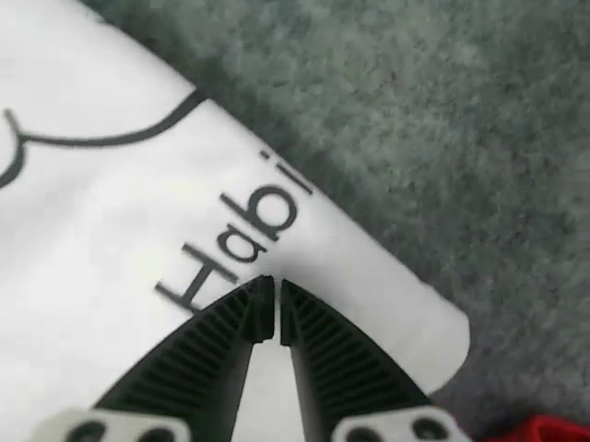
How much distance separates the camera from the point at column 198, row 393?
About 0.085 m.
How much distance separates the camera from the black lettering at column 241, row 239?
About 0.122 m.
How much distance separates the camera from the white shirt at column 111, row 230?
About 0.116 m.
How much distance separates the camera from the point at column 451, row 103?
About 0.122 m.
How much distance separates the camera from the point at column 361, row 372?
About 0.091 m.
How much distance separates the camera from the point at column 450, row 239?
About 0.134 m.
